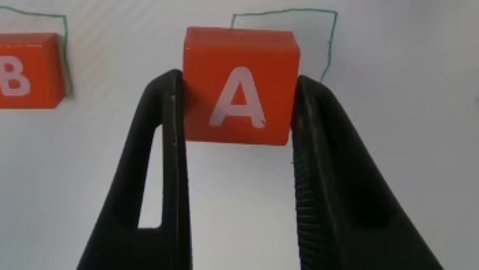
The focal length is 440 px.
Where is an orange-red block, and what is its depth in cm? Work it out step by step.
Pixel: (17, 57)
Opposite edges: (18, 35), (21, 108)
Apparent span = sqrt((21 - 18)**2 + (108 - 35)**2) = 73 px
Real span ~ 3.1 cm
Distance = focal length * real span / apparent span = 440 * 3.1 / 73 = 18.7 cm
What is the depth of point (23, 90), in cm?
18.2
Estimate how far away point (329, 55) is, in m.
0.184
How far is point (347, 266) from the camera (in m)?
0.070
